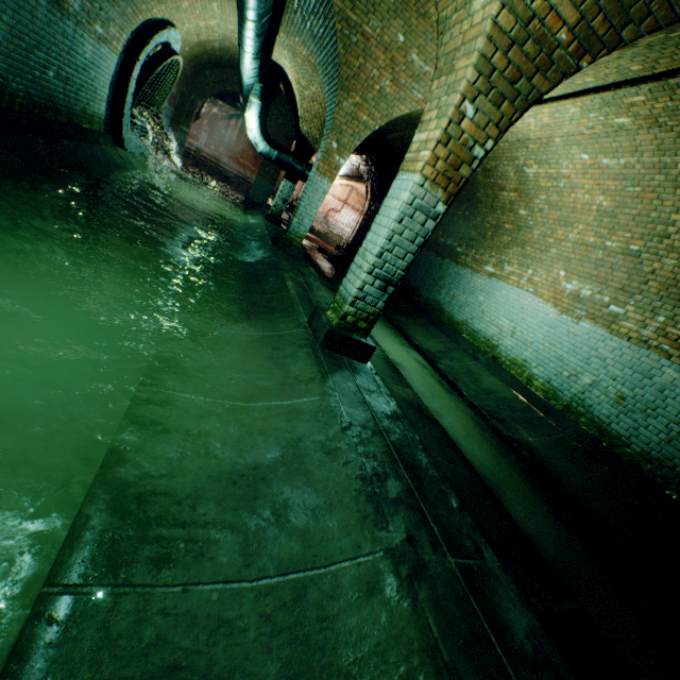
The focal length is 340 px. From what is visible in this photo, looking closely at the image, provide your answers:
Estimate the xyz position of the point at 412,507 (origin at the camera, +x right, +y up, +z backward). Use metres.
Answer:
(0.42, -0.97, -1.97)

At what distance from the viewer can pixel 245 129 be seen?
2741 centimetres

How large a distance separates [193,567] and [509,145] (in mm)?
8982

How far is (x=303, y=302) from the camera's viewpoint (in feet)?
15.6

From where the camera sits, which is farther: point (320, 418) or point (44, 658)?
point (320, 418)

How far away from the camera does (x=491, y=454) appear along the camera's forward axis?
4.67 metres

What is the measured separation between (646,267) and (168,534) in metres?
7.42

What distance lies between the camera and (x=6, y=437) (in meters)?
1.66

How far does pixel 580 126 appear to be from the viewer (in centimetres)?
540

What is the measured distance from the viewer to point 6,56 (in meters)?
4.60

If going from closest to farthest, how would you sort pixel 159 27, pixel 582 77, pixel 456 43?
1. pixel 456 43
2. pixel 582 77
3. pixel 159 27

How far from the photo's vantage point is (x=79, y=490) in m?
1.62

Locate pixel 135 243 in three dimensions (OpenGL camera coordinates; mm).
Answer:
(-2935, 1380, -4879)

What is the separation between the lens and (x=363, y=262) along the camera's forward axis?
3.47 m

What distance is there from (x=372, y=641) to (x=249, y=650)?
455 mm

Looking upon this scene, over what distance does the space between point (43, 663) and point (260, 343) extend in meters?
2.58

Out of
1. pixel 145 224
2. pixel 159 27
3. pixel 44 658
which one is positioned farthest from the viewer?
pixel 159 27

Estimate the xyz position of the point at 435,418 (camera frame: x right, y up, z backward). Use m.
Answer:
(1.24, -1.02, -4.43)

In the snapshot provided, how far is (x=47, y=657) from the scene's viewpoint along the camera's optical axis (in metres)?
1.03

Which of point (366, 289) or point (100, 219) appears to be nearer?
point (366, 289)

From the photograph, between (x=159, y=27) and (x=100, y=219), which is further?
(x=159, y=27)

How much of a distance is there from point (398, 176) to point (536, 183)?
570 centimetres

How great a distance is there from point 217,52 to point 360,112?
8653mm
